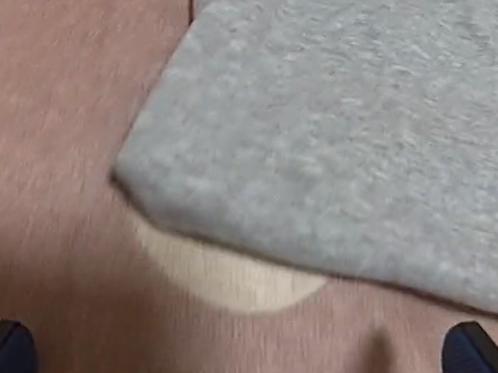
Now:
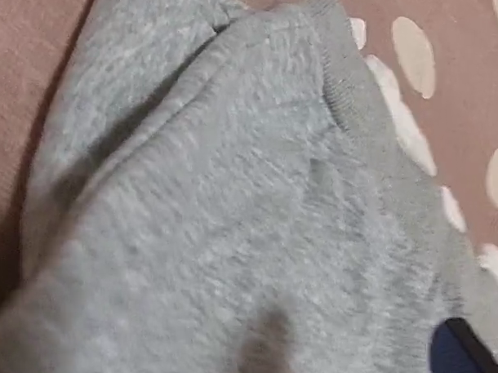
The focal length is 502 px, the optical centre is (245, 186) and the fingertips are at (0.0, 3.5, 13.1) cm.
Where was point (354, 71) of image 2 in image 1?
out of view
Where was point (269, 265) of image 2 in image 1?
[386, 22]
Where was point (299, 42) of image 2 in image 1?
out of view
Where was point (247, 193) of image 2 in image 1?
out of view
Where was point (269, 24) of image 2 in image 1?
out of view
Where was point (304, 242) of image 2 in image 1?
[409, 6]
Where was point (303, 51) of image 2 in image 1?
out of view
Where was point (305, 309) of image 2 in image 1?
[433, 49]
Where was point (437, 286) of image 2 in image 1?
out of view
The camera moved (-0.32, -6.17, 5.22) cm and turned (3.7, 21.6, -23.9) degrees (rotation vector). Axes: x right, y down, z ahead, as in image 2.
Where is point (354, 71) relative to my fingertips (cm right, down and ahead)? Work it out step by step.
In image 1: out of view, so can't triangulate
Depth ≈ 20.8 cm
Right of the camera ≈ 4.7 cm
Down from the camera ≈ -4.9 cm
Offset = (right, down, depth) - fingertips = (4.7, -4.9, 20.8) - (0.0, 3.5, 13.1) = (4.7, -8.4, 7.7) cm
Between the fingers? no
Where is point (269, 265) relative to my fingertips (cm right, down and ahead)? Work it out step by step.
In image 1: (386, 22)
Lens distortion: significant, but it mostly cancels in the depth
Without the rotation = (386, 22) rotated by (-3.7, -21.6, 23.9) degrees = (242, 92)
Disparity in y = 92 - 265 = -173 px
Pixels from centre = 92 - 186 = -94 px
Depth = (focal length × move down - pixels from centre × move ahead) / disparity = (502 × (-6.17) - (-94) × 5.22) / (-173) = (-3097.34 - (-490.68)) / (-173) = -2606.66 / (-173) = 15.1 cm
Right of the camera = (x - centre x) × depth / focal length = (269 - 245) × 15.1 / 502 = 0.7 cm
Down from the camera = (y - centre y) × depth / focal length = (265 - 186) × 15.1 / 502 = 2.4 cm
Offset = (right, down, depth) - fingertips = (0.7, 2.4, 15.1) - (0.0, 3.5, 13.1) = (0.7, -1.1, 2.0) cm
Between the fingers? no
